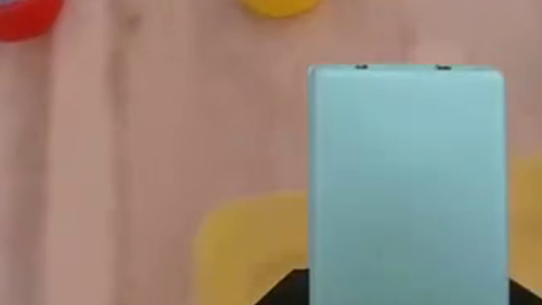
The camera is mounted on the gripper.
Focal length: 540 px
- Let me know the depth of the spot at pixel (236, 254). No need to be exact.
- Roughly 26 cm
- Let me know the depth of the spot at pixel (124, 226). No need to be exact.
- Roughly 31 cm
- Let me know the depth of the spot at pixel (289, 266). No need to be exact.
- Roughly 29 cm
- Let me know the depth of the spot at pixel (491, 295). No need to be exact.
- Roughly 7 cm
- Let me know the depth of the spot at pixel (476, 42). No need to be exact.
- Roughly 34 cm
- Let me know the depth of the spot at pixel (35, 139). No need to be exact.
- Roughly 35 cm
